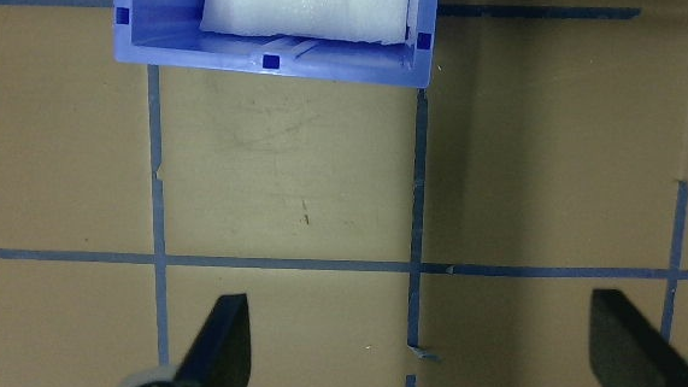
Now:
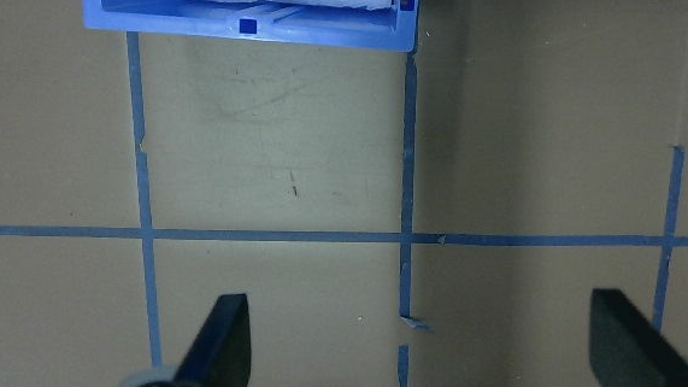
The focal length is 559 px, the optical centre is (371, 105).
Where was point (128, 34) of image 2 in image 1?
[150, 65]
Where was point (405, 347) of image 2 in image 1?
[412, 377]
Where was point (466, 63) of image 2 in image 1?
[476, 96]
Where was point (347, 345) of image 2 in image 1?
[355, 374]
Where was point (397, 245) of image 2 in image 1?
[406, 274]
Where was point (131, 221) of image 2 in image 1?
[145, 247]
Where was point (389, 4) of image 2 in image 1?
[403, 39]
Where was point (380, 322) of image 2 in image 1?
[388, 352]
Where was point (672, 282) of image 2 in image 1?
[678, 315]
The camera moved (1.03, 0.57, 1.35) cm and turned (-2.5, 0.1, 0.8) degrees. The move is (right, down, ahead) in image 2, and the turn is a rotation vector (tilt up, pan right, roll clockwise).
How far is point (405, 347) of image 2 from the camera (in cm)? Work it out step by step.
Match in image 1: (412, 377)
Lens distortion: small
Without the rotation = (412, 377) rotated by (2.5, -0.1, -0.8) degrees = (414, 347)
Shift in x = 414 - 405 = 9 px, too small to triangulate
Estimated depth ≈ 54.1 cm
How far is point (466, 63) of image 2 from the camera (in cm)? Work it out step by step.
Match in image 1: (476, 96)
Lens distortion: small
Without the rotation = (476, 96) rotated by (2.5, -0.1, -0.8) degrees = (475, 70)
Shift in x = 475 - 466 = 9 px, too small to triangulate
Estimated depth ≈ 48.1 cm
